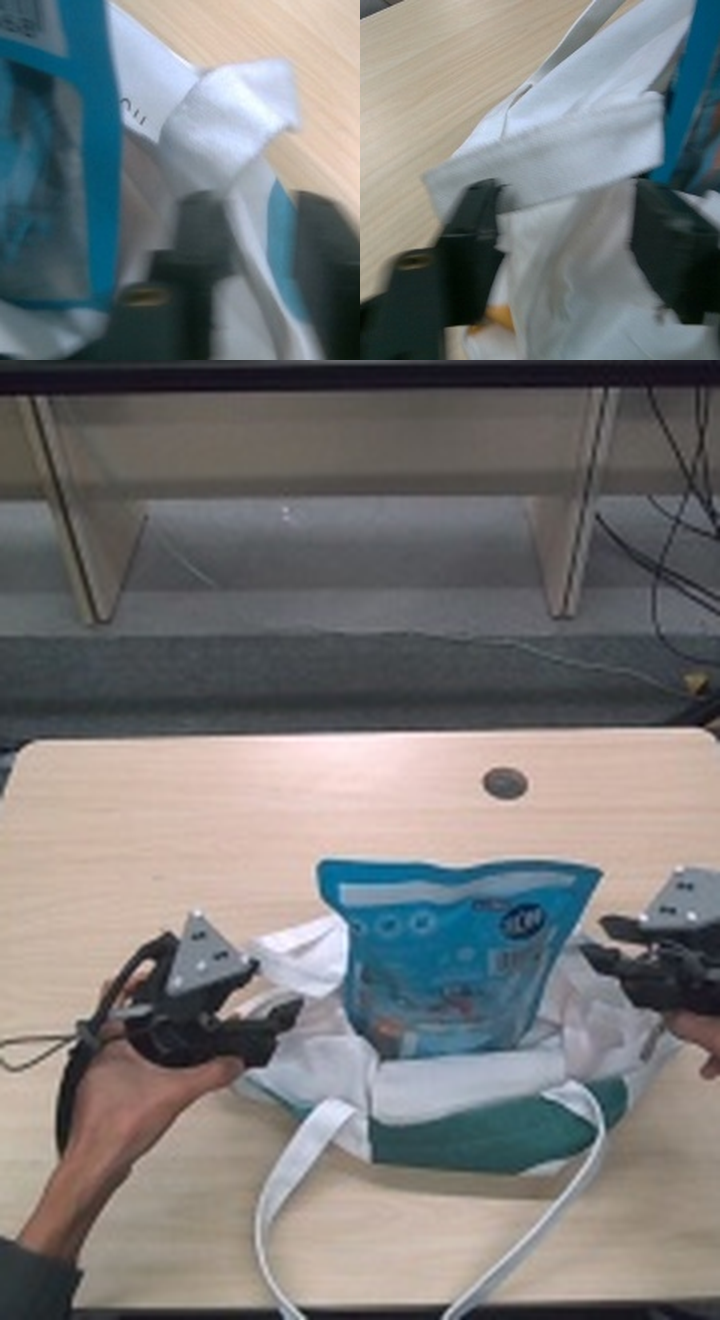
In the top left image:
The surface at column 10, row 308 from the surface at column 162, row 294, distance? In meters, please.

0.158 m

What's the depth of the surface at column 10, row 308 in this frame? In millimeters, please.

202 mm

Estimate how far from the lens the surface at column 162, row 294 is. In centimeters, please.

6.8 cm

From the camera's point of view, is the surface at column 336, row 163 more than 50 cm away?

nope

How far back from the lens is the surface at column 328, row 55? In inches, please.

14.1 in

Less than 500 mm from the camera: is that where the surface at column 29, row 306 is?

yep

